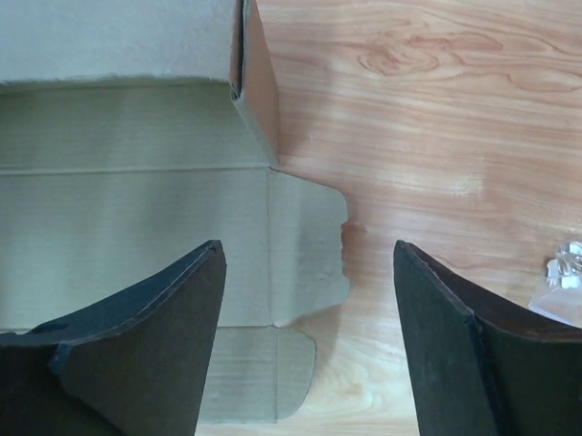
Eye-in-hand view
Give the along-axis distance from the fingertip plane to the paper box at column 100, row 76. Measure in m. Answer in JSON.
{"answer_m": 0.039}
Left/right offset of the paper box with respect to the end effector? Measure in m. Answer in JSON. Use signs: + is right.
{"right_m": -0.065}
